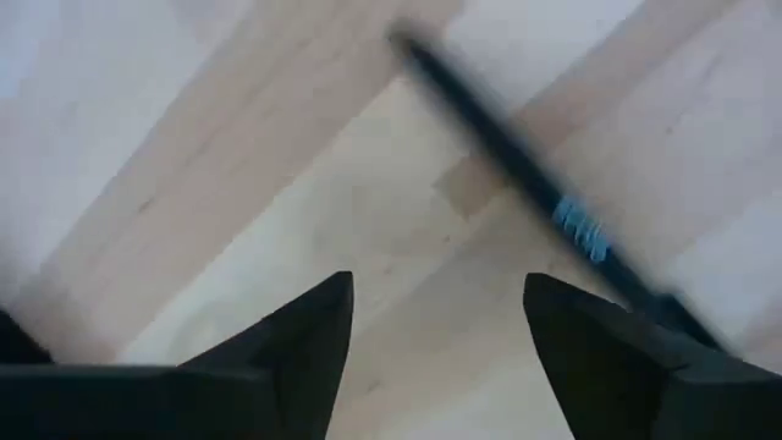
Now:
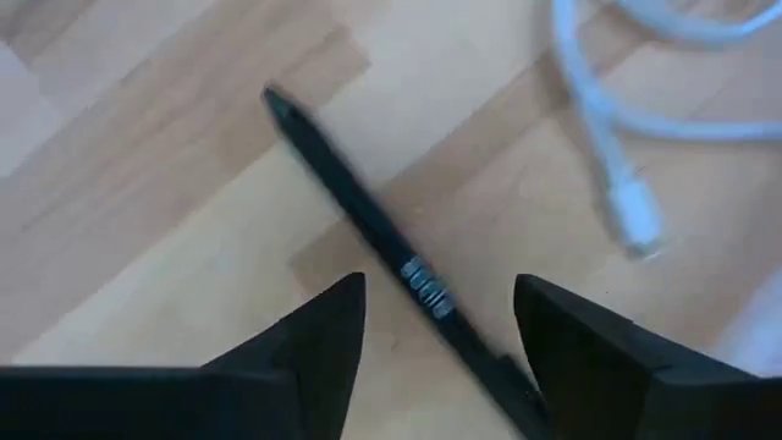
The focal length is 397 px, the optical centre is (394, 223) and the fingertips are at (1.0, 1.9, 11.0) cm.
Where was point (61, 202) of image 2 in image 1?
[210, 138]
